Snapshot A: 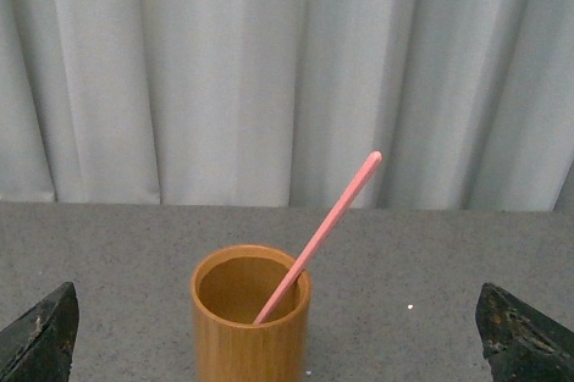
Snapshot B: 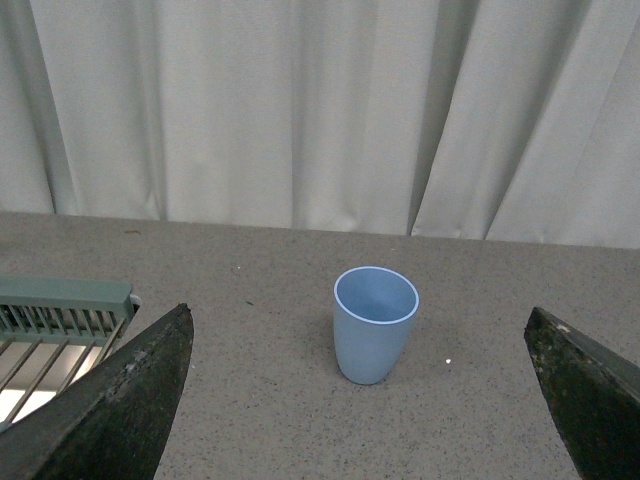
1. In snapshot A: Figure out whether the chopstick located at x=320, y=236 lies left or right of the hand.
Confirmed: right.
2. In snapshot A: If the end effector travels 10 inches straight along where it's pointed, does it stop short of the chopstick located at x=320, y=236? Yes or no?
No
